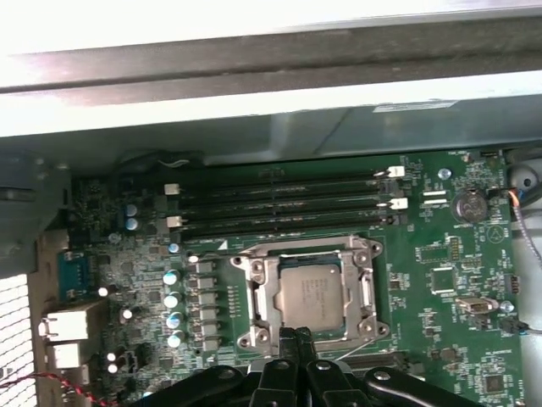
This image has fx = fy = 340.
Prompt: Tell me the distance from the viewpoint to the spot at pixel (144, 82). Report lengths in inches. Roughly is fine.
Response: 3 in

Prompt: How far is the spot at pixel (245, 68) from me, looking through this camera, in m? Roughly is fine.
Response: 0.08 m

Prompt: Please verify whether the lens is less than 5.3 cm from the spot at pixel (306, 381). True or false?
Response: False

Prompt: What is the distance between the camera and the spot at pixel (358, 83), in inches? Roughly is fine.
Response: 3 in

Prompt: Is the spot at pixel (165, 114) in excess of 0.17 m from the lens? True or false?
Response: False

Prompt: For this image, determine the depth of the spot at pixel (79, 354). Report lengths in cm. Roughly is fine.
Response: 20 cm

